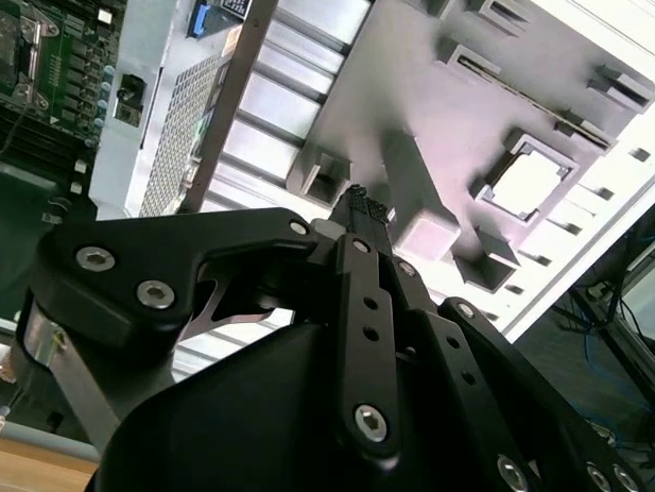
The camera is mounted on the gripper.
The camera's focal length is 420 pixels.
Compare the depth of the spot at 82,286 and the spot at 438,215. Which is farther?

spot at 438,215

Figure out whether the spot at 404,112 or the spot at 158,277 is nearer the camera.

spot at 158,277

